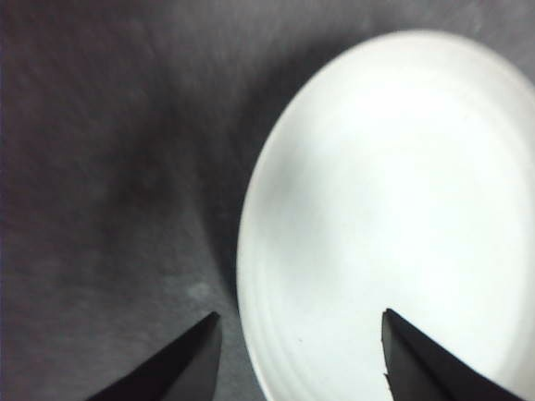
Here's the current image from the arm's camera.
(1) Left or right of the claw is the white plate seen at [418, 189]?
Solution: right
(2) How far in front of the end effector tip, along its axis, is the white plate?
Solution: approx. 0.105 m
